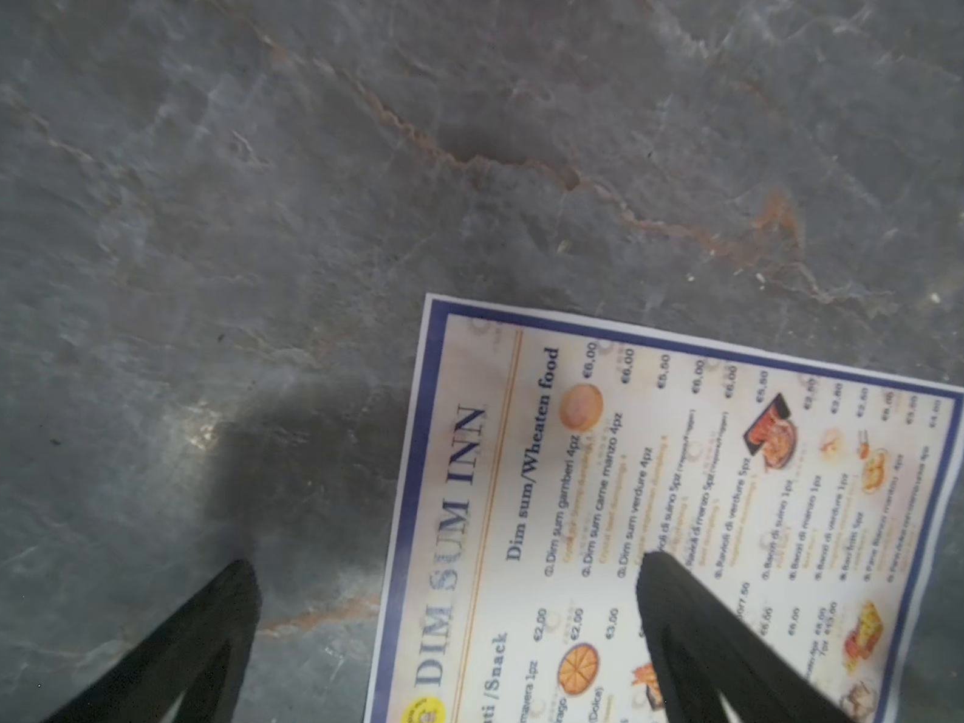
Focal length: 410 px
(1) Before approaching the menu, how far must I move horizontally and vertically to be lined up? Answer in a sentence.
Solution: The move is 0.047 m right and 0.012 m up.
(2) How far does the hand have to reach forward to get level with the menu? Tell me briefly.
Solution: Roughly 0.034 m ahead of the tips.
